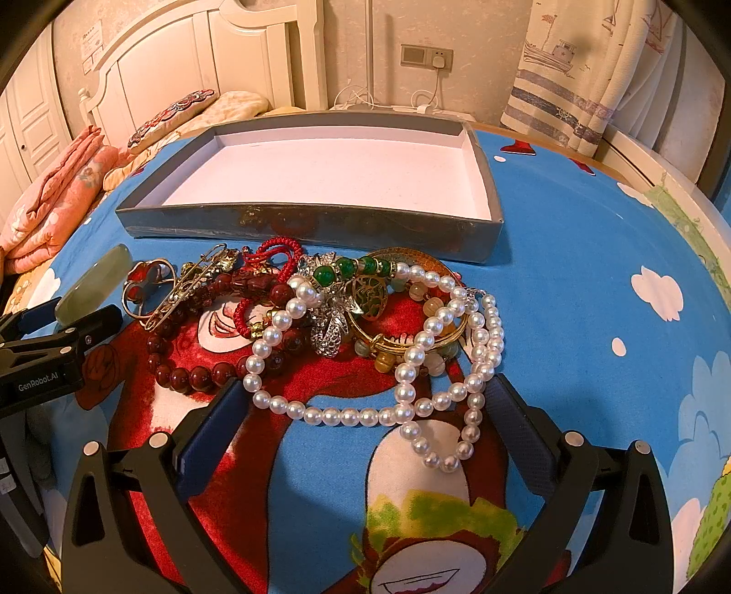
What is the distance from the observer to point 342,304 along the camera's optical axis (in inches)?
4.42

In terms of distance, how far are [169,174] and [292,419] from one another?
0.267 m

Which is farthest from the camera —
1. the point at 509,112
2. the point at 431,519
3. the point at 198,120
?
the point at 198,120

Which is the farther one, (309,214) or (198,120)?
(198,120)

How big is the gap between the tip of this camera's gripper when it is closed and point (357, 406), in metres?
0.021

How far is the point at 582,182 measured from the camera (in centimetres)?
23.3

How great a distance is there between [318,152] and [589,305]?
25.7 centimetres

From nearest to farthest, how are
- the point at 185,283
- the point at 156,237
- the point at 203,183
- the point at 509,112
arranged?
1. the point at 185,283
2. the point at 156,237
3. the point at 203,183
4. the point at 509,112

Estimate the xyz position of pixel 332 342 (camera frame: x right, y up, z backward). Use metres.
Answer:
(-0.014, -0.017, -0.114)

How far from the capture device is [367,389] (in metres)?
0.114

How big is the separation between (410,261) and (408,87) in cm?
98.0

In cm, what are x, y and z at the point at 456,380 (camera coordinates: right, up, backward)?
(3.9, -3.4, -11.5)

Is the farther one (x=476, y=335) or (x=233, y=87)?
(x=233, y=87)

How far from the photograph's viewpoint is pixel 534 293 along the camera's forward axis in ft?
0.467

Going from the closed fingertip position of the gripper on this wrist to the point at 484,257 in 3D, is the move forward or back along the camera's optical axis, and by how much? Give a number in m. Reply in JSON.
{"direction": "forward", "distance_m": 0.019}

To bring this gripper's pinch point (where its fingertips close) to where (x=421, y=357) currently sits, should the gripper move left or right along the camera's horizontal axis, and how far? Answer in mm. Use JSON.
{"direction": "right", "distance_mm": 19}

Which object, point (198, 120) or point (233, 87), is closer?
point (198, 120)

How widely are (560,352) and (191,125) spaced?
0.991 m

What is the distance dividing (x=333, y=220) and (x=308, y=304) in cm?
5.9

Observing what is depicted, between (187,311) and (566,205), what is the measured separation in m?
0.305

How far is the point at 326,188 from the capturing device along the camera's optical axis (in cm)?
20.0

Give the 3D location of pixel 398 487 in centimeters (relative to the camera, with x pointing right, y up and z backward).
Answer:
(1.2, -7.0, -8.9)

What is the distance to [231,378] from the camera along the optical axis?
9.9 cm

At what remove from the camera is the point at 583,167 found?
25.9 centimetres

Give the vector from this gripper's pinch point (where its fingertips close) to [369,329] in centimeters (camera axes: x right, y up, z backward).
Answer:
(0.0, 2.4, -0.2)

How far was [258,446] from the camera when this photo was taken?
0.098 m

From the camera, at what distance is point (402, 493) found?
88mm
